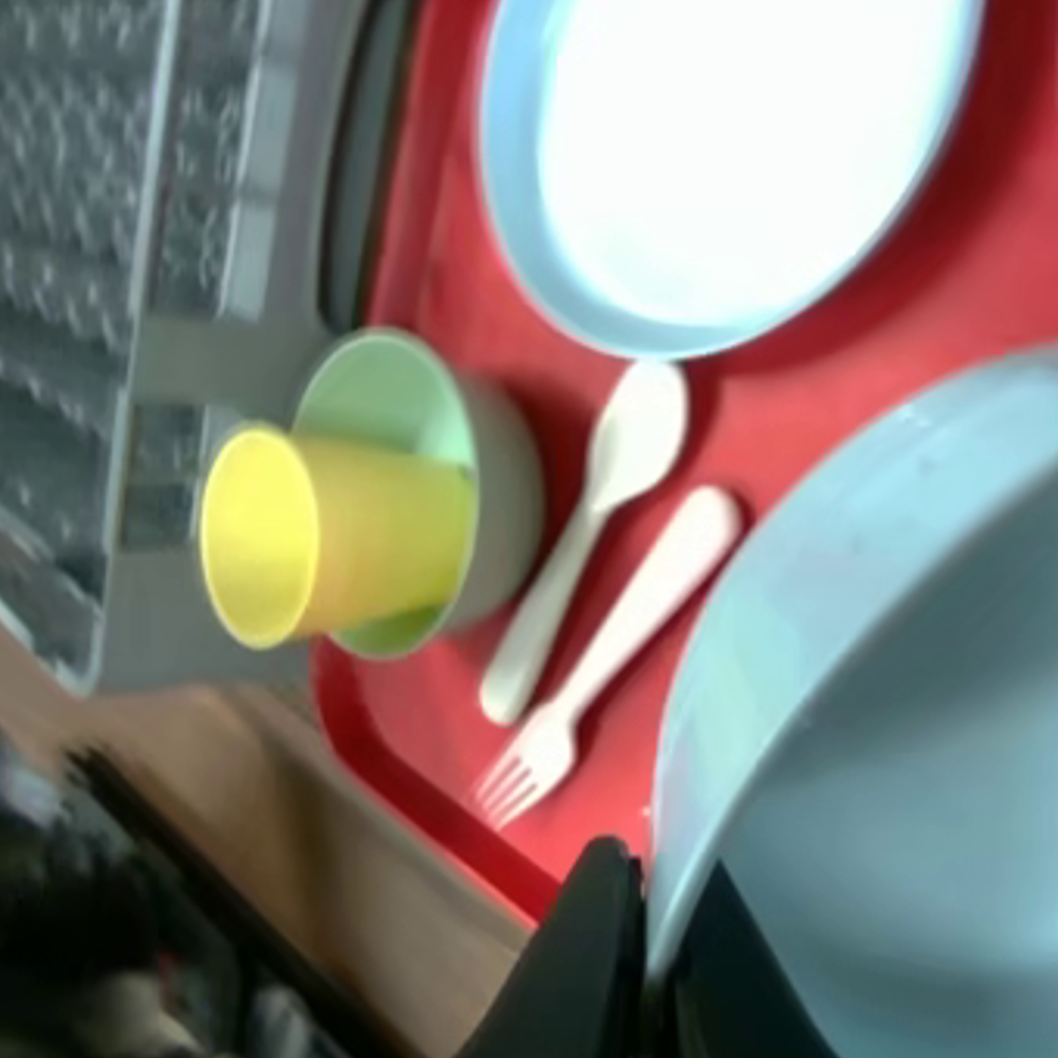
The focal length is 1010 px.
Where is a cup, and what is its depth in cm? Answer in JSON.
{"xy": [334, 518], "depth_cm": 32.8}
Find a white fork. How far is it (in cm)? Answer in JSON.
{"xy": [701, 533], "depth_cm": 32.1}
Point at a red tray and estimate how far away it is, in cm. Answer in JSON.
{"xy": [1040, 250], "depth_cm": 25.8}
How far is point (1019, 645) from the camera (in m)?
0.128
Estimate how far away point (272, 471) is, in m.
0.357
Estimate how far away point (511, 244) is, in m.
0.357
